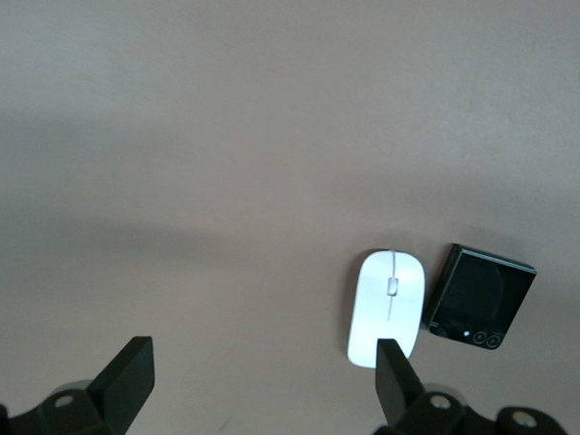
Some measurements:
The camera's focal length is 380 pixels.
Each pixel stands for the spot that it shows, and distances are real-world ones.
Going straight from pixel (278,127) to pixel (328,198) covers 7 cm.
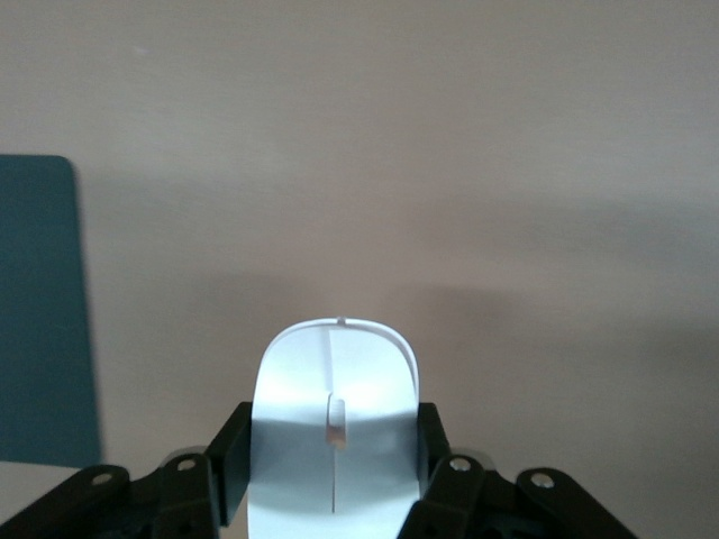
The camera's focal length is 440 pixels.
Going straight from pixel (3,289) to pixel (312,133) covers 22 cm.
